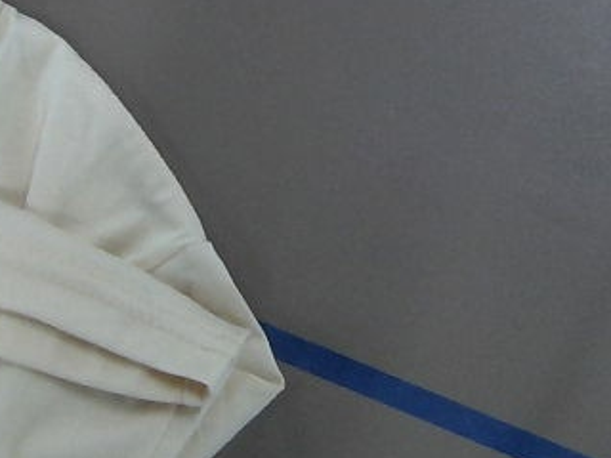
(1) Compute the depth of the spot at pixel (548, 287) in camera coordinates.
Solution: 30.0cm
(2) What distance is the spot at pixel (554, 266) from the camera at?
Solution: 30.1cm
(3) What's the distance from my viewpoint to the spot at pixel (21, 321)?
Solution: 31.1cm
(4) Could you estimate how far the spot at pixel (302, 451) is from the camera?
Solution: 30.4cm
(5) Guess how far the spot at pixel (77, 134) is from the lens.
Solution: 31.2cm
(6) Need depth of the spot at pixel (241, 62) from the camera.
Solution: 31.3cm
(7) Depth reading at the spot at pixel (125, 104)?
Solution: 31.6cm
(8) Estimate how far the spot at pixel (548, 287) lies from the spot at pixel (554, 266) in the physical scene.
Solution: 0.8cm
